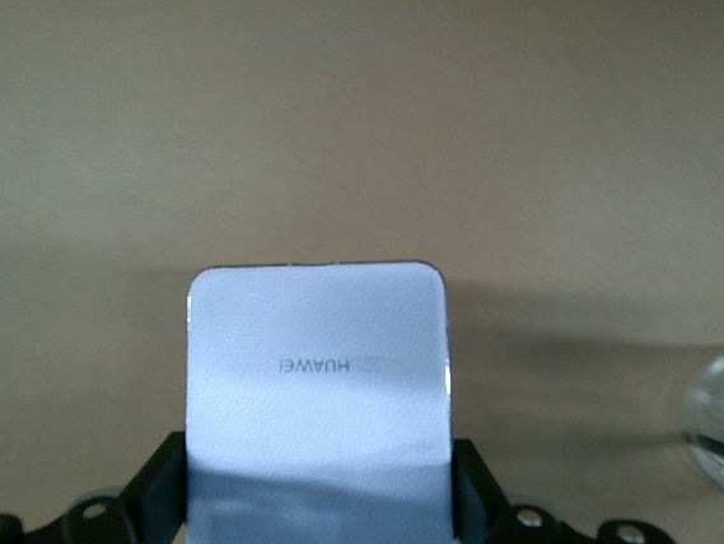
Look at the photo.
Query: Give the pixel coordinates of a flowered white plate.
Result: No flowered white plate in view, so I can't say.
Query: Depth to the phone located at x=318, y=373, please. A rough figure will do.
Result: The camera depth at the phone located at x=318, y=373 is 13 cm.
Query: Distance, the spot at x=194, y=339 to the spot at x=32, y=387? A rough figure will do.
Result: The actual distance between the spot at x=194, y=339 and the spot at x=32, y=387 is close to 11 cm.
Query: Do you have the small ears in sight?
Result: No
